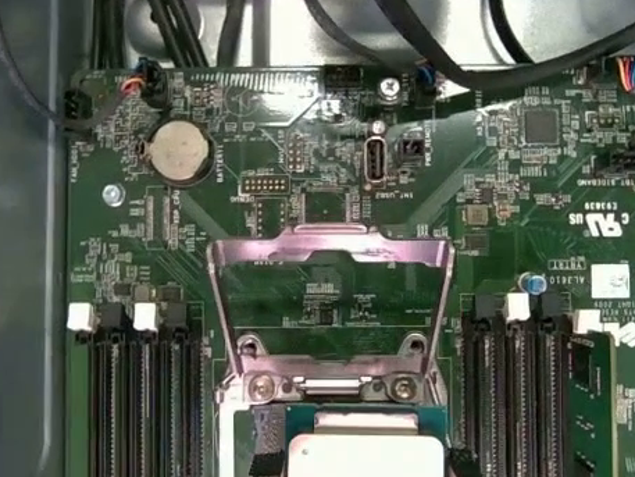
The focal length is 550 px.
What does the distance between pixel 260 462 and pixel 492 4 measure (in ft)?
0.56

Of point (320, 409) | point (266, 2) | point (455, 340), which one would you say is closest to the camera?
point (320, 409)

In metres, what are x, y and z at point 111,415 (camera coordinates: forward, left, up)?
(0.184, 0.068, -0.059)

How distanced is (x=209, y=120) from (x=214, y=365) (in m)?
0.08

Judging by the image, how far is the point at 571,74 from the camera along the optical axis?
7.37 inches

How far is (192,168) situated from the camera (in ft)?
0.60

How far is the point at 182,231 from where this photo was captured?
0.620ft

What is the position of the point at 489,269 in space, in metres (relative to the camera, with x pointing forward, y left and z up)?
(0.184, -0.058, -0.010)

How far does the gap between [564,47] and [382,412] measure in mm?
147

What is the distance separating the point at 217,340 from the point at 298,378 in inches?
1.20

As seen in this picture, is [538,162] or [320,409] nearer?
[320,409]

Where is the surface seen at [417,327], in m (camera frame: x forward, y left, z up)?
(0.184, -0.034, -0.030)

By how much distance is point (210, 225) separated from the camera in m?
0.19

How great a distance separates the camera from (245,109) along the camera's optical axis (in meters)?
0.19

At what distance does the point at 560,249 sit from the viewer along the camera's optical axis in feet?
0.60

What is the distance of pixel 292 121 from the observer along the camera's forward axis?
0.19 m

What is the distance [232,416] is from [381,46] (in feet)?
0.46

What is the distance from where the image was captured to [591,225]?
0.18m

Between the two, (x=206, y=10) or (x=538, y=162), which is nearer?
(x=538, y=162)

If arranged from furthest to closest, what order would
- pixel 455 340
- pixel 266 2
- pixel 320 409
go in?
1. pixel 266 2
2. pixel 455 340
3. pixel 320 409

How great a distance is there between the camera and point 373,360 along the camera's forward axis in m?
0.18

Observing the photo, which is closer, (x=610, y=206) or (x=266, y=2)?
(x=610, y=206)

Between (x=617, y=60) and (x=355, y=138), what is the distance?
86 millimetres
